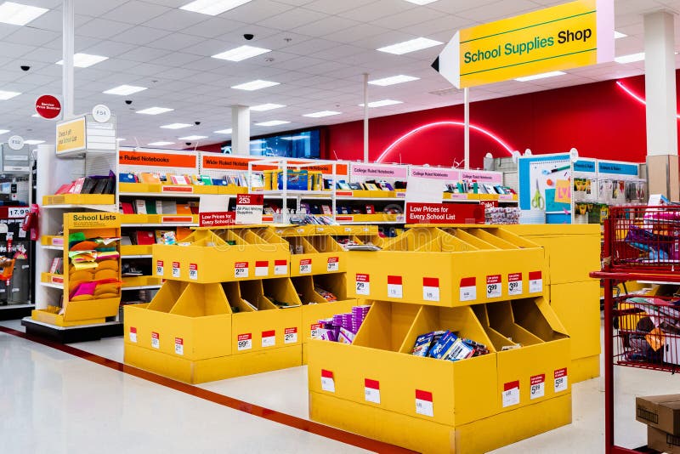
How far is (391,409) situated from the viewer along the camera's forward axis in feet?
11.4

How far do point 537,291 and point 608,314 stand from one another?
3.20 ft

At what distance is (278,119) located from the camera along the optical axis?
17891mm

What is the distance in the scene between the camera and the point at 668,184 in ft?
30.6

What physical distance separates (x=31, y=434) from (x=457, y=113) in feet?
43.5

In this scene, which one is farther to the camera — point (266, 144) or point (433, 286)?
point (266, 144)

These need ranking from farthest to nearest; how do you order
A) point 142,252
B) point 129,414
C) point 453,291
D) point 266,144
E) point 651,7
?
1. point 266,144
2. point 651,7
3. point 142,252
4. point 129,414
5. point 453,291

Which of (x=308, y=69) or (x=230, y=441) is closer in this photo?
(x=230, y=441)

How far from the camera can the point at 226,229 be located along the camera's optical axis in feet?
18.4

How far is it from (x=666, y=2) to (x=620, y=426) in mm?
6875

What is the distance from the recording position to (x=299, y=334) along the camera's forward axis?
538cm

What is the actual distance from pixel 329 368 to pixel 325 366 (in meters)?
0.04

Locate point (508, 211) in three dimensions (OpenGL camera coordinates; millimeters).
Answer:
(1209, 113, -4715)

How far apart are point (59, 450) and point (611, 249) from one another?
9.57ft

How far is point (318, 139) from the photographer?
19094 mm

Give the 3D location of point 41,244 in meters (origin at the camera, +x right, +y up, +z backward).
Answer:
(-3.34, -0.19, -7.36)

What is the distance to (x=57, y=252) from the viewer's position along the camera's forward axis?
24.6 feet

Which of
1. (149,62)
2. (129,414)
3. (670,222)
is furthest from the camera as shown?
(149,62)

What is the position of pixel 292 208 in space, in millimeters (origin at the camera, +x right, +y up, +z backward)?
(-687, 266, -9578)

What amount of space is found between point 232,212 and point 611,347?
354 cm

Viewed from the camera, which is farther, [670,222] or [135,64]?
[135,64]

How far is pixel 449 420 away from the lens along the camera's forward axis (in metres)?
3.21

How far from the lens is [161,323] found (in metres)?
5.09
